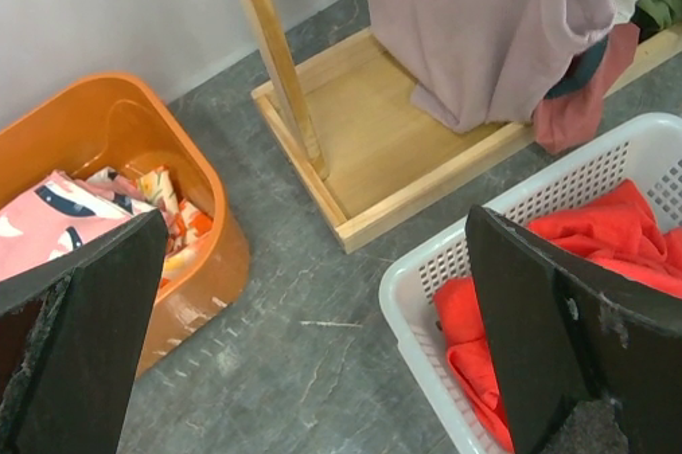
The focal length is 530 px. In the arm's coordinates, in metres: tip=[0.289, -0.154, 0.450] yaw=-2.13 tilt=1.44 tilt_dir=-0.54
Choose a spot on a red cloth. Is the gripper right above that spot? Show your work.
Red cloth: at (614, 233)
Spot straight below the gripper: (397, 404)
Gap right in the image: about 0.215 m
Gap up in the image: about 0.130 m
Image right, in the arm's axes = (cos(yaw), sin(yaw)) = (cos(-2.13), sin(-2.13)) = (-0.531, -0.848)
Image up, in the arm's axes = (-sin(yaw), cos(yaw)) = (0.848, -0.531)
Move = gap right * image right + gap up * image up = 0.215 * (-0.531, -0.848) + 0.130 * (0.848, -0.531) = (-0.004, -0.251) m
Goal = tip + move = (0.289, -0.154) + (-0.004, -0.251) = (0.285, -0.405) m
Length of the move = sqrt((-0.004)^2 + (-0.251)^2) = 0.251 m
Lined up (within 0.02 m)? 0.251 >= 0.02, so no
